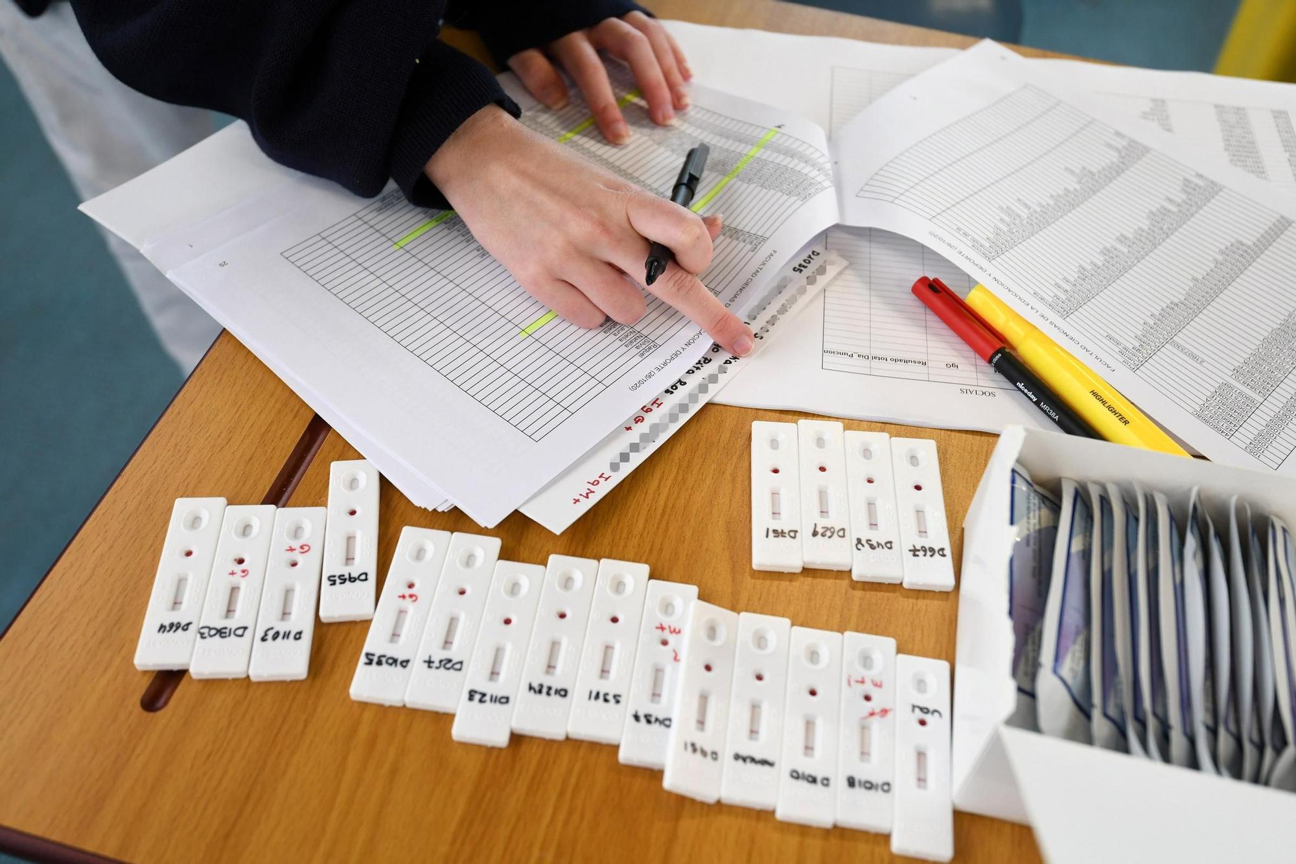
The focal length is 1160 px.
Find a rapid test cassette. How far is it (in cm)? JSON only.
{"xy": [757, 711], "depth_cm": 40.4}
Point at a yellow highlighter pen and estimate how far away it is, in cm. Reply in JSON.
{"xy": [1072, 379], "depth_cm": 48.8}
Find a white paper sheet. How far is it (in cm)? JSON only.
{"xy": [465, 315], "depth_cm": 51.4}
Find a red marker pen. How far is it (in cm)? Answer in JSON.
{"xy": [996, 353], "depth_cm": 50.3}
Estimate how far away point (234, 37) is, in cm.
54.6
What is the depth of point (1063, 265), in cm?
52.6
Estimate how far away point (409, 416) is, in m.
0.472
